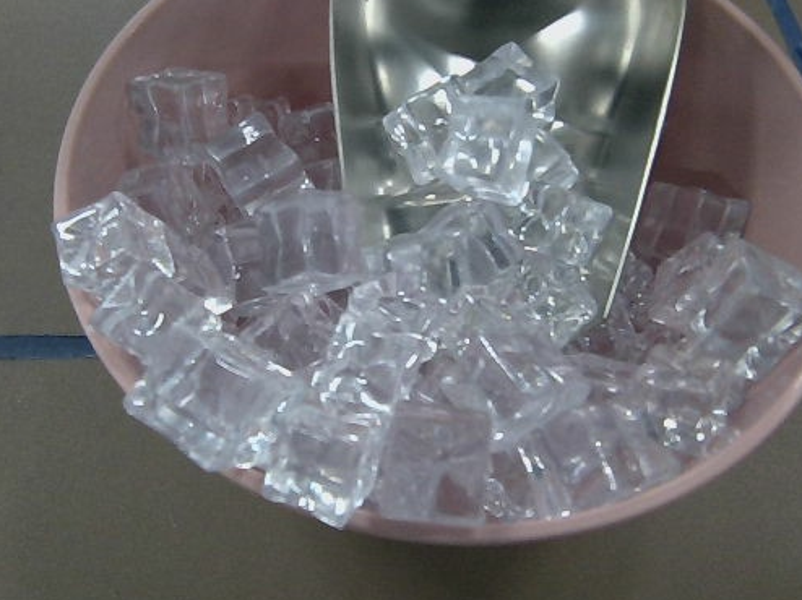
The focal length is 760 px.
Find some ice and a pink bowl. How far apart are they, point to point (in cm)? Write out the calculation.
Ice: pixel (177, 102), depth ~ 22.8 cm
Pink bowl: pixel (747, 133), depth ~ 22.1 cm
Gap across the image ~ 16.9 cm
Depth gap = 22.8 - 22.1 = 0.7 cm
Total distance = sqrt(gap across the image**2 + depth gap**2) = sqrt(16.9**2 + 0.7**2) = 16.9 cm
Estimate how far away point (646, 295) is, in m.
0.220
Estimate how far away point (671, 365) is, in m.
0.198
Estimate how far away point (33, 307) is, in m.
0.280
